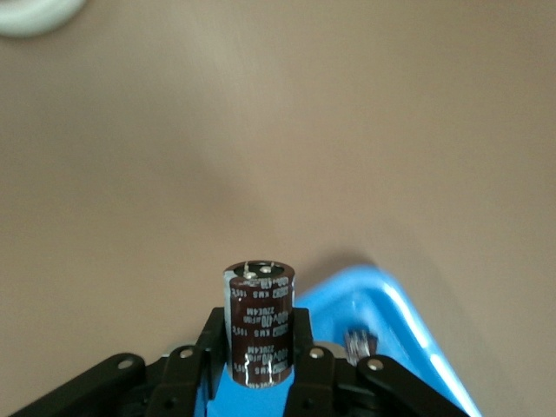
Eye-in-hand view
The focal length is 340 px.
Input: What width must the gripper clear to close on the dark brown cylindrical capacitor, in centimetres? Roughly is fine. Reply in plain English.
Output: My estimate is 3 cm.
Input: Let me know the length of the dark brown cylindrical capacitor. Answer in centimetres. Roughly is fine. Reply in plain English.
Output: About 5 cm, I think.
